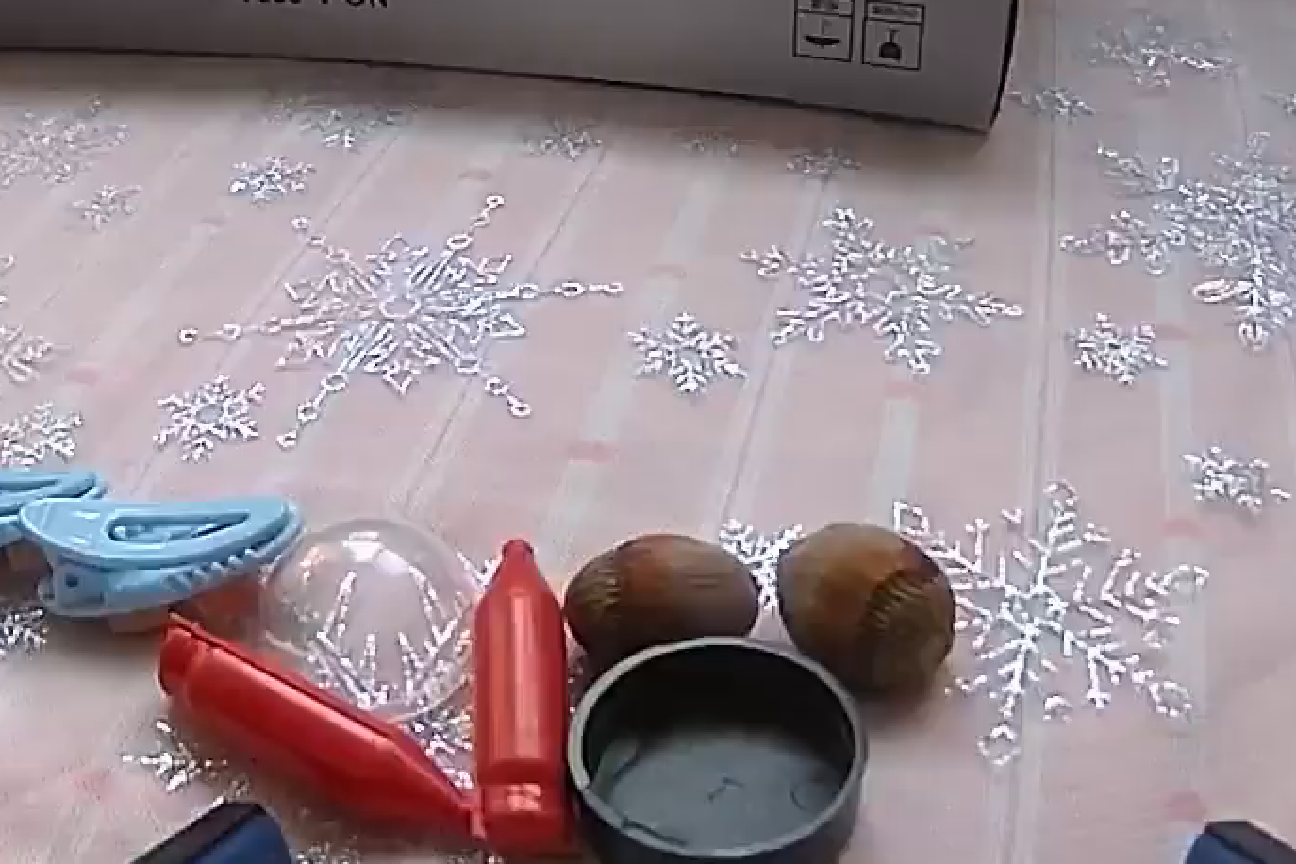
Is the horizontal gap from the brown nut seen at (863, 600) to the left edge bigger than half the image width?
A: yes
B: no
A
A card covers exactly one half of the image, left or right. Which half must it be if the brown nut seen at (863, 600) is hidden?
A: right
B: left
A
